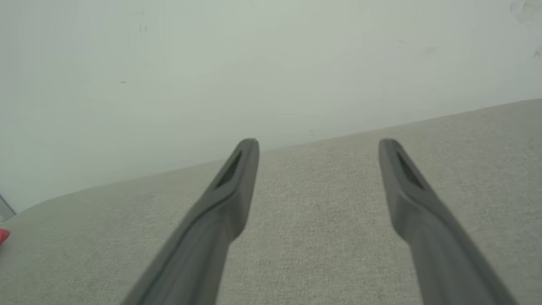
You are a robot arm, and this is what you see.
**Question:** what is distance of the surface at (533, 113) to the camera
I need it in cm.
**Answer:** 36.2 cm.

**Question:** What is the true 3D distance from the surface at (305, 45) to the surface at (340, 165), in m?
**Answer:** 0.295 m.

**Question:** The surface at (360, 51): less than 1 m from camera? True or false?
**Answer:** True.

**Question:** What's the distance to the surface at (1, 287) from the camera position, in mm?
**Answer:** 431 mm.

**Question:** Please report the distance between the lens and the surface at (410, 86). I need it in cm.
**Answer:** 57.3 cm.

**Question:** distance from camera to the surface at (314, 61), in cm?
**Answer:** 59.6 cm.

